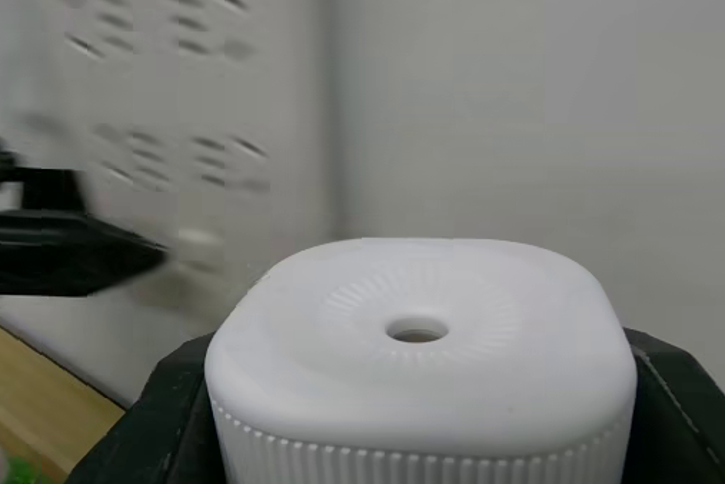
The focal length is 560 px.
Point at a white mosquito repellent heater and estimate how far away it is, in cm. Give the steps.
Position in the image: (423, 398)
Edge pixels: (219, 433), (628, 433)
Span in pixels = 628 - 219 = 409 px
True span: about 4.9 cm
Distance from the camera = focal length * true span / span in pixels = 560 * 4.9 / 409 = 6.7 cm
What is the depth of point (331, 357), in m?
0.069
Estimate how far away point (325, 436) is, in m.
0.060
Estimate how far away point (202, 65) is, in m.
0.182
